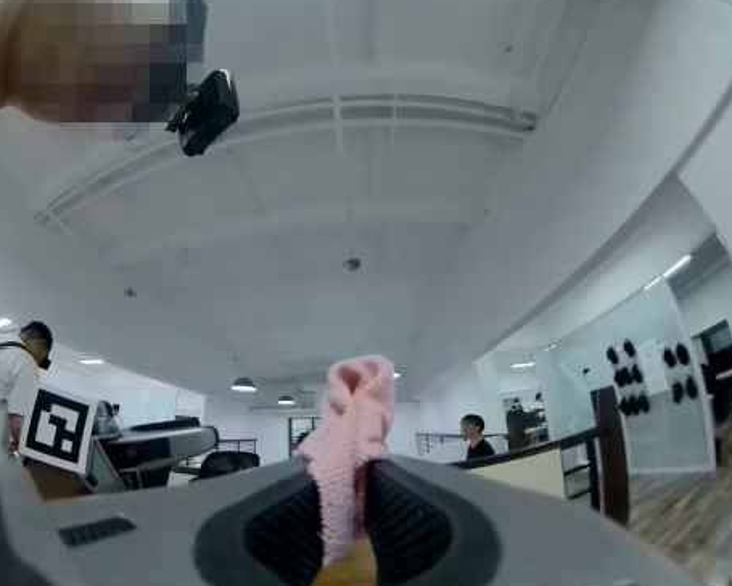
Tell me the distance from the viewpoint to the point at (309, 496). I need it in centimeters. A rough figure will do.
6 cm
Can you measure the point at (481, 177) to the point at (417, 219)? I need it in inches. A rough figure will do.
35 in
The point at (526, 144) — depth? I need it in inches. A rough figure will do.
76 in
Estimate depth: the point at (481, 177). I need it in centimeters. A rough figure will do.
257 cm
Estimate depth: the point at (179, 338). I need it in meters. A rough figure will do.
4.02 m
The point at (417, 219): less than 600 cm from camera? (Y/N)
Y
